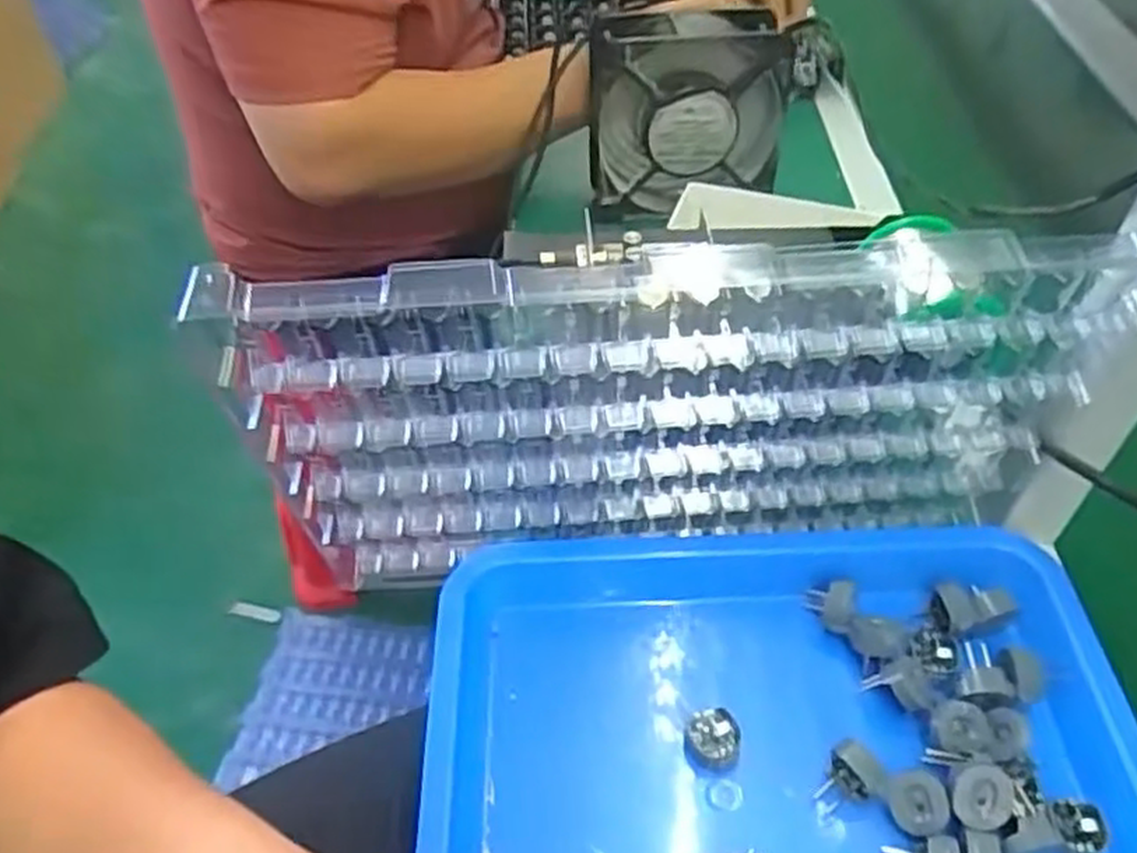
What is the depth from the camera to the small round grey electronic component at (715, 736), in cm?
42.7
